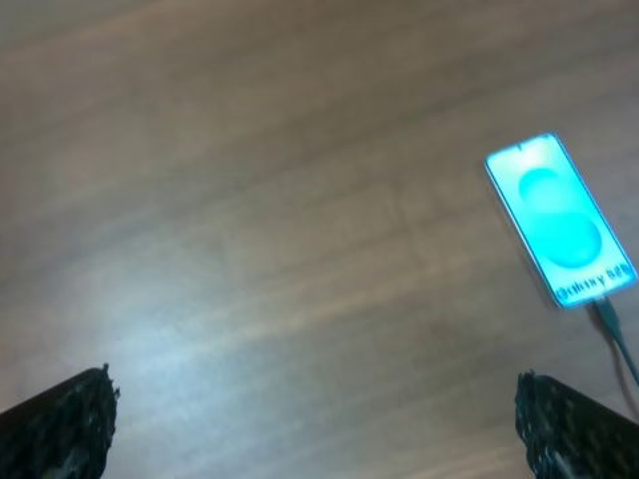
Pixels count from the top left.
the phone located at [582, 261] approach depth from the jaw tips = 24.3 centimeters.
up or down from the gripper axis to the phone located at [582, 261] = Down.
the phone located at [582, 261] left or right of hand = Right.
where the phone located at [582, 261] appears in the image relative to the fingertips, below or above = Above.
